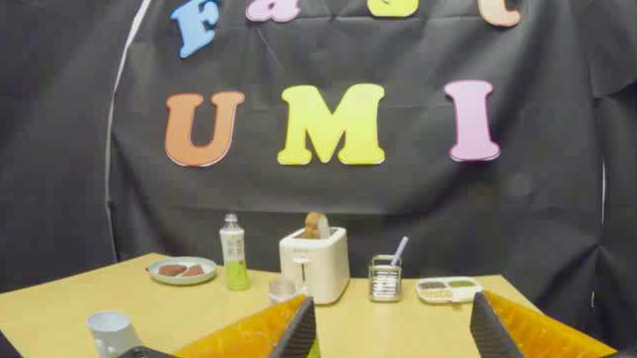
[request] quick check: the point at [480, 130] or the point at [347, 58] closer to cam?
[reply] point at [480, 130]
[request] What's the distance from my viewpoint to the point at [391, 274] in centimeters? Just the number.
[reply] 70.1
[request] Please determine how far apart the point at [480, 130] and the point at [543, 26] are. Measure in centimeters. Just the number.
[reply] 56.2
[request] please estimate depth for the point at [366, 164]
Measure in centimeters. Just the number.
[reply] 101.5
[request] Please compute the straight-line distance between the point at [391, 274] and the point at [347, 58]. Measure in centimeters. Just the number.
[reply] 84.0
